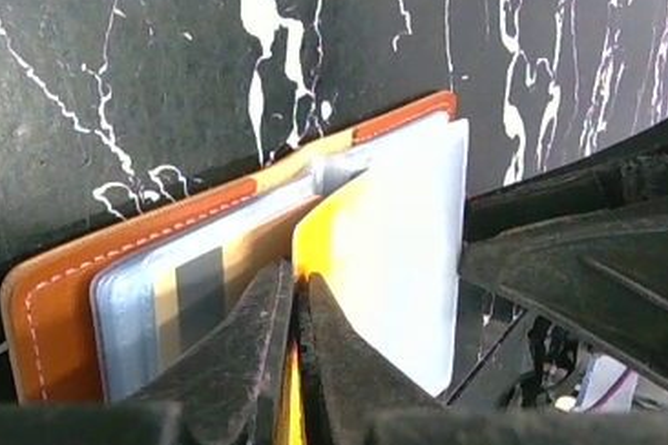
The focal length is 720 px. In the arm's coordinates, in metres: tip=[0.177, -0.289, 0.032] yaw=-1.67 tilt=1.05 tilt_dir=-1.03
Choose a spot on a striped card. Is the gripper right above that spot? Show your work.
Striped card: pixel (170, 301)
Where the gripper would land: (254, 278)
Error right in the image ~ -0.026 m
Error up in the image ~ 0.005 m (as if seen from straight overhead; perspective puts the point's pixel below the landing spot)
Image right, in the arm's axes = (cos(yaw), sin(yaw)) = (cos(-1.67), sin(-1.67)) = (-0.099, -0.995)
Image up, in the arm's axes = (-sin(yaw), cos(yaw)) = (0.995, -0.099)
Move = error right * image right + error up * image up = -0.026 * (-0.099, -0.995) + 0.005 * (0.995, -0.099) = (0.008, 0.025) m
Target = tip + move = (0.177, -0.289) + (0.008, 0.025) = (0.185, -0.264) m
Length of the move = sqrt(0.008**2 + 0.025**2) = 0.026 m
Lined up (within 0.02 m)? 0.026 >= 0.02, so no
